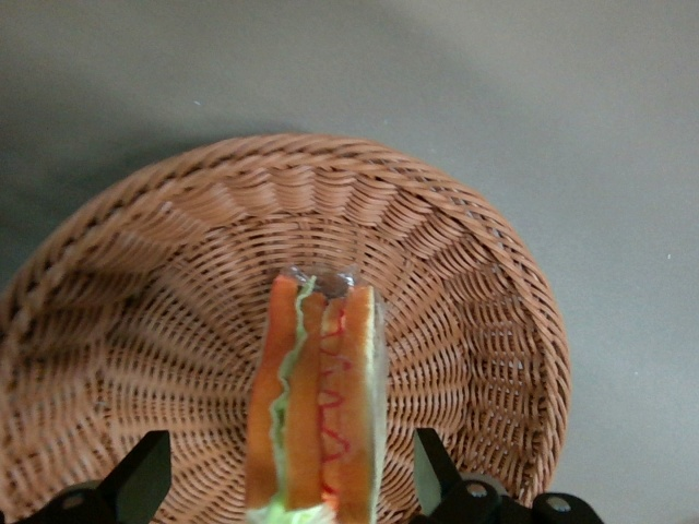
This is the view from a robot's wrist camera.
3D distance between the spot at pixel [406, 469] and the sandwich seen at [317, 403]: 12.9 cm.
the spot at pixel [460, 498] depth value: 10.3 cm.
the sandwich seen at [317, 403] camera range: 17.1 cm.
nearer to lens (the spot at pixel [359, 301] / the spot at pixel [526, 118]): The spot at pixel [359, 301].
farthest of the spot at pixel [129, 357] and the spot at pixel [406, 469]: The spot at pixel [406, 469].
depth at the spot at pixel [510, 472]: 24.8 cm.
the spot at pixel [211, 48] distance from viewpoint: 21.4 cm.
